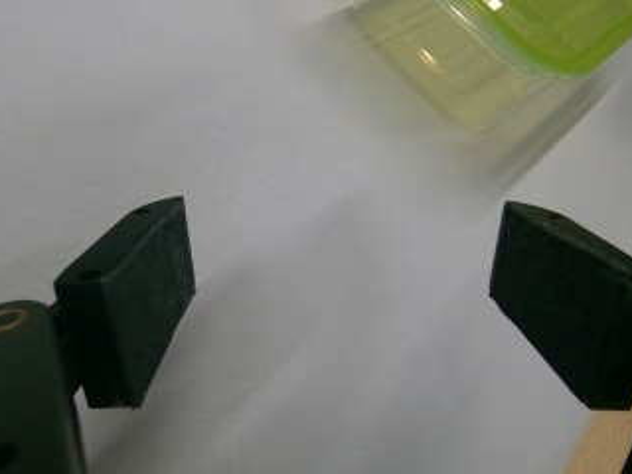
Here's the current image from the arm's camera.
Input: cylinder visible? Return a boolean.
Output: False
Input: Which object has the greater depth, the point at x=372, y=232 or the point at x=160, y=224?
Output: The point at x=372, y=232
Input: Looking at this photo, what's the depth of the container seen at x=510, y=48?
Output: Around 14.5 cm
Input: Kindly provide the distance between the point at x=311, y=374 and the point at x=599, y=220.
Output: Around 15.9 cm
